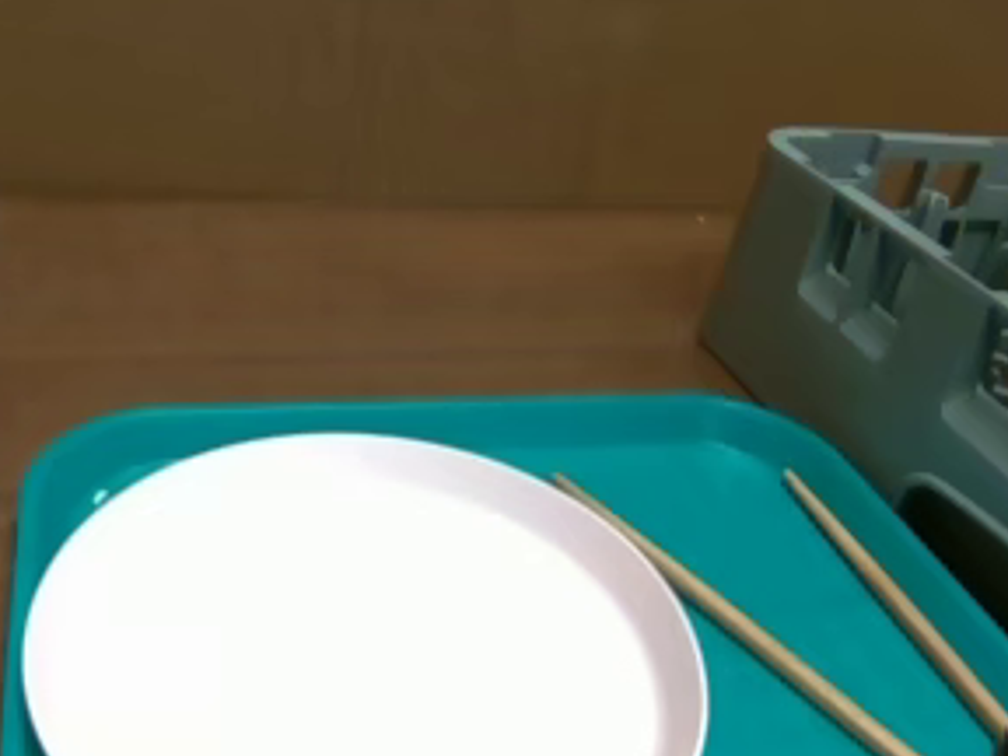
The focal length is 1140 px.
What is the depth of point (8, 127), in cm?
57.4
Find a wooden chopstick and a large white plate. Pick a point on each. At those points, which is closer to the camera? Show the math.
Wooden chopstick: pixel (775, 656), depth ~ 35.7 cm
Large white plate: pixel (369, 687), depth ~ 32.2 cm
Depths: 32.2 < 35.7
Closer to the camera: large white plate
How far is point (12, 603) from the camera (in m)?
0.323
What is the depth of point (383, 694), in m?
0.320
